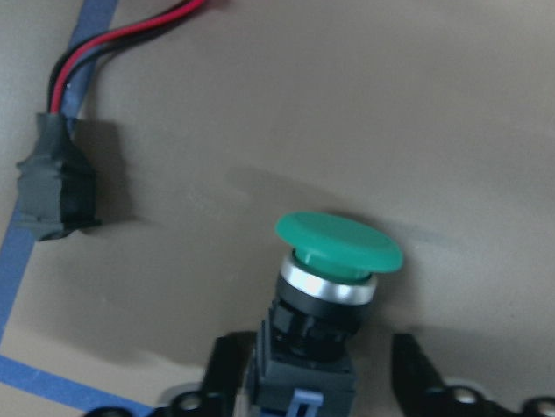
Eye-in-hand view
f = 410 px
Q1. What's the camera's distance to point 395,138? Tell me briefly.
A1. Looks like 145mm.

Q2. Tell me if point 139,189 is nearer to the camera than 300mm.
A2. Yes.

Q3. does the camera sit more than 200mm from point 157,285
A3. No.

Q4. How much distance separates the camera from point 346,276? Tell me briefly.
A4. 119mm.

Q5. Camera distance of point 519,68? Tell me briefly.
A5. Approximately 145mm.

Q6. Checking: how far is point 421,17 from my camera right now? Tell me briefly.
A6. 140mm, roughly.

